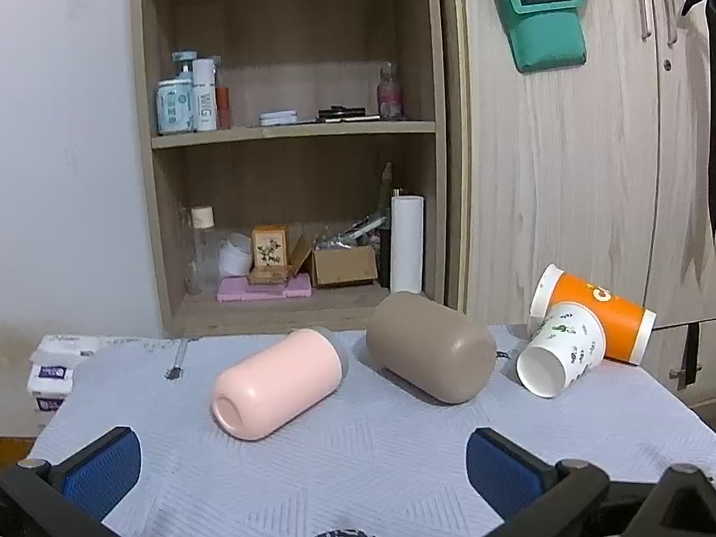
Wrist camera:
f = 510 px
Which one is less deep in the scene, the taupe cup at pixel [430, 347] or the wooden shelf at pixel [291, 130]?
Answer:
the taupe cup
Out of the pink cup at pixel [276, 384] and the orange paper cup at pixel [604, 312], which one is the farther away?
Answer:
the orange paper cup
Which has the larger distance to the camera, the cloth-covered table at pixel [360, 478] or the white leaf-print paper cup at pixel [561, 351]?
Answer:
the white leaf-print paper cup
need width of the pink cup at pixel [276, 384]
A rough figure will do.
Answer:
about 62 mm
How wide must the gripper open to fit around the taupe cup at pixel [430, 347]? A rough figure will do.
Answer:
about 77 mm
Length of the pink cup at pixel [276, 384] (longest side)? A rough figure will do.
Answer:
about 122 mm
